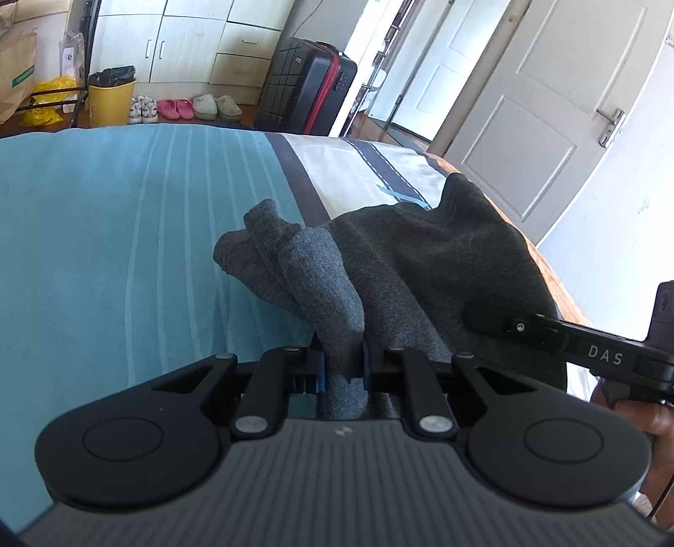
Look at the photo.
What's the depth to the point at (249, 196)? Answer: Around 334 millimeters.
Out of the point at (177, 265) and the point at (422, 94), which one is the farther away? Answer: Probably the point at (422, 94).
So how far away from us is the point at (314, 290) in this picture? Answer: The camera is 135 millimeters from the point at (314, 290).
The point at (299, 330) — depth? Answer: The camera is 240 millimeters from the point at (299, 330).
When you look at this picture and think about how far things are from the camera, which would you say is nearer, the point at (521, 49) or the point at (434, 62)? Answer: The point at (521, 49).
